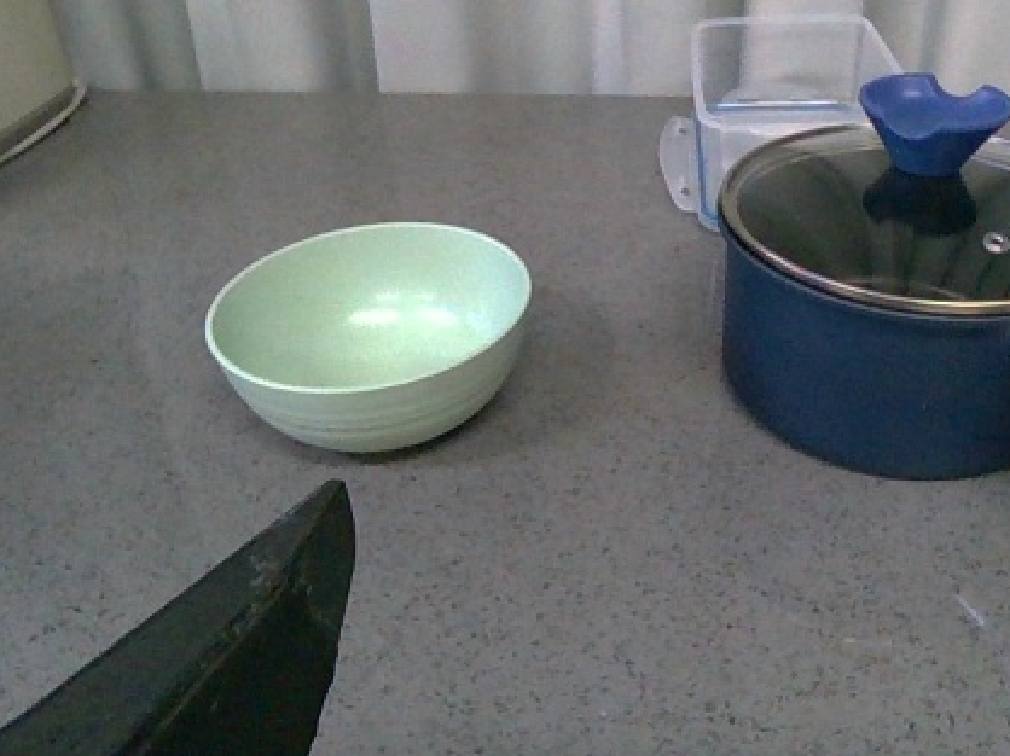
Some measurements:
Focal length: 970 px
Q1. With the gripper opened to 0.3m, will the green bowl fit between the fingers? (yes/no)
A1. Yes

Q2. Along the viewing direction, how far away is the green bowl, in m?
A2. 0.461m

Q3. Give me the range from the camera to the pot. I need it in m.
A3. 0.364m

